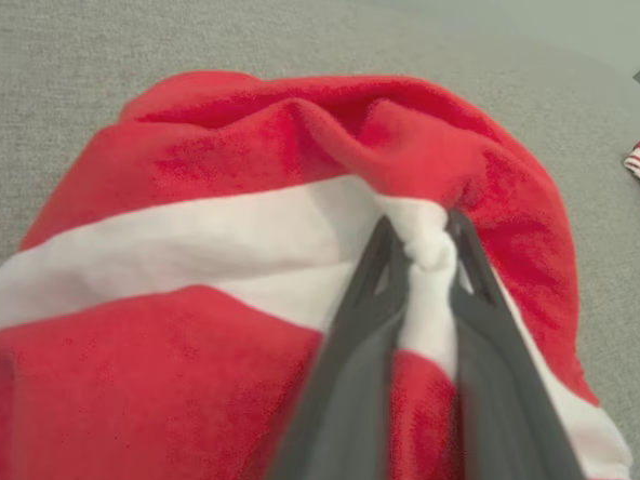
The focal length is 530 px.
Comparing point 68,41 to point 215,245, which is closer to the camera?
point 215,245

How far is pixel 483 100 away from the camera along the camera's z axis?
0.340 m

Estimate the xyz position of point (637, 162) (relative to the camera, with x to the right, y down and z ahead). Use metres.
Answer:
(0.241, -0.058, 0.368)

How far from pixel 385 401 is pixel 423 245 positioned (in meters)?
0.024

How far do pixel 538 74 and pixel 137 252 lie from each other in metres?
0.401

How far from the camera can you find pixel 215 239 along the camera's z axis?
9.3cm

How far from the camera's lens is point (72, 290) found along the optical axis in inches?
3.76

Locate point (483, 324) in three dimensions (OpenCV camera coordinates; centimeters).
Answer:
(2.3, 1.2, 7.3)

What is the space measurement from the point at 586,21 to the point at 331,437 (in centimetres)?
99.8

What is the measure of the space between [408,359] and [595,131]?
0.386 m

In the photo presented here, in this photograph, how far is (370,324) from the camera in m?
0.076

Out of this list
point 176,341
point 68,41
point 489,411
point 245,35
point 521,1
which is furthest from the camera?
point 521,1

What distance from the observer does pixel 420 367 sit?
0.072 meters

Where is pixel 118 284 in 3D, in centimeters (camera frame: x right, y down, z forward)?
(-3.3, 0.7, 9.4)

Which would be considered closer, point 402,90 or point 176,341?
point 176,341

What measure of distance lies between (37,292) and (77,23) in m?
0.187

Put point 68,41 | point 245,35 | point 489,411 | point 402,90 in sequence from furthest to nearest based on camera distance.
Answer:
point 245,35 > point 68,41 > point 402,90 > point 489,411

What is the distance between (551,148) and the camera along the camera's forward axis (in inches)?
13.33

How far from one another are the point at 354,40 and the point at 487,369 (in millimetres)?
290

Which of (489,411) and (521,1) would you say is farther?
(521,1)

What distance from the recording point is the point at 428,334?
74mm

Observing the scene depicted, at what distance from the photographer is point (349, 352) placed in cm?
7.2

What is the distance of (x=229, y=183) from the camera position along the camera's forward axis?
99 mm
